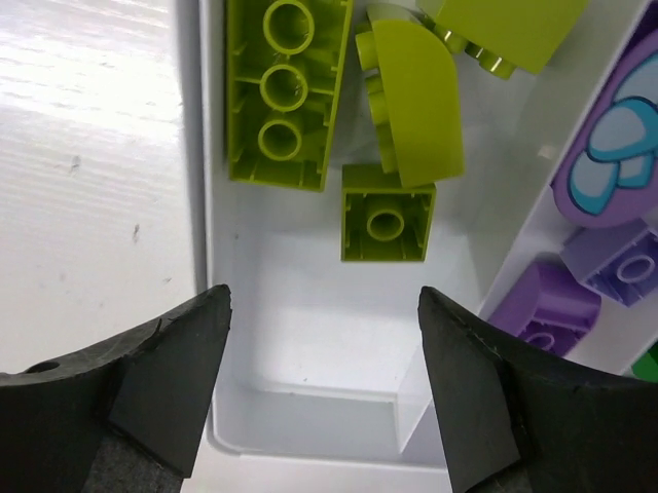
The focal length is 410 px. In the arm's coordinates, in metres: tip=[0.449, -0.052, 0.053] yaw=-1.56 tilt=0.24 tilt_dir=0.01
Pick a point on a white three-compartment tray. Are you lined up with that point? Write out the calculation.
White three-compartment tray: pixel (323, 379)
Spot straight below the gripper: (325, 241)
Gap right in the picture ≈ -0.004 m
Gap up in the picture ≈ -0.101 m
Picture right, in the arm's axes = (cos(yaw), sin(yaw)) = (cos(-1.56), sin(-1.56)) = (0.011, -1.000)
Picture up, in the arm's axes = (-sin(yaw), cos(yaw)) = (1.000, 0.011)
Move = gap right × picture right + gap up × picture up = -0.004 × (0.011, -1.000) + (-0.101) × (1.000, 0.011) = (-0.101, 0.003) m
Target = tip + move = (0.449, -0.052) + (-0.101, 0.003) = (0.348, -0.049) m
Length of the move = √((-0.101)² + 0.003²) = 0.101 m
Lined up (within 0.02 m)? 0.101 ≥ 0.02, so no
